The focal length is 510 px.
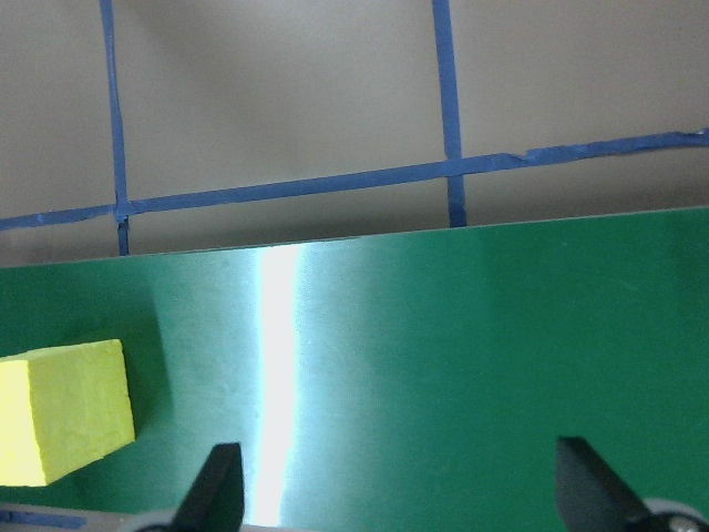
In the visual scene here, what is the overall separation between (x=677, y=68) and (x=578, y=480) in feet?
0.809

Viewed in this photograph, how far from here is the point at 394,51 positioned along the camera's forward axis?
1.042ft

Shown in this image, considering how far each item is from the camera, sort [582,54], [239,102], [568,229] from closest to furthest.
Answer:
1. [568,229]
2. [582,54]
3. [239,102]

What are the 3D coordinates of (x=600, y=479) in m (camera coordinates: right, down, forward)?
(0.057, 0.050, 0.120)

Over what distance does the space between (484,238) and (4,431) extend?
24.2 cm

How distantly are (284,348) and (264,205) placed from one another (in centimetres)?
11.9

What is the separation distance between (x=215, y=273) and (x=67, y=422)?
0.102 m

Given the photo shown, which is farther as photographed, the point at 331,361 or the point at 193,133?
the point at 193,133

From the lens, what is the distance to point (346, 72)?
327 millimetres

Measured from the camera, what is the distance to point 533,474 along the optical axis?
0.772 ft

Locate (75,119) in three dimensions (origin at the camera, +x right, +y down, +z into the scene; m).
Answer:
(-0.214, -0.111, 0.387)

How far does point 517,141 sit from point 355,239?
123 mm

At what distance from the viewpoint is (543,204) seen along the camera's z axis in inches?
11.67

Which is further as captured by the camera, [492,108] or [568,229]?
[492,108]

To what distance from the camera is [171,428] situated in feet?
0.931

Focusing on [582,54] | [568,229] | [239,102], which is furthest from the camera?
[239,102]

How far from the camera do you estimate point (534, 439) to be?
0.767 ft

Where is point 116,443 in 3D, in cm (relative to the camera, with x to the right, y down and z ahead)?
(-13.1, 9.7, 27.7)

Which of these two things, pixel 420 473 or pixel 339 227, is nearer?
pixel 420 473

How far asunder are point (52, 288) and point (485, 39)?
295 mm

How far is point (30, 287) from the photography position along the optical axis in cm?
30.6

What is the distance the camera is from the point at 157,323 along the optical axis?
0.282m

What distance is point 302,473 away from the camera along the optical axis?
0.864ft
